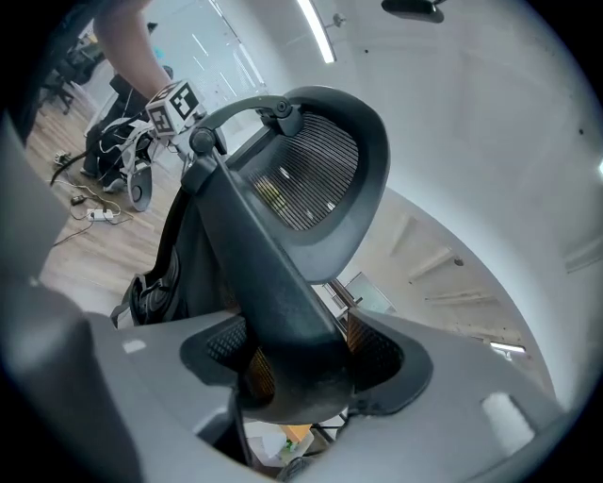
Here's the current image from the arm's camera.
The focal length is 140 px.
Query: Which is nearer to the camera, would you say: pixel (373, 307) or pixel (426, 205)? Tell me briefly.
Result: Looks like pixel (426, 205).
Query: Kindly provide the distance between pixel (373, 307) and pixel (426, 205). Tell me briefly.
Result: Around 6.776 m, point to point.
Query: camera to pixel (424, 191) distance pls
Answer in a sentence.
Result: The depth is 1.215 m.
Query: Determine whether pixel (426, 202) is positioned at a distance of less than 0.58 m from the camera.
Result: no
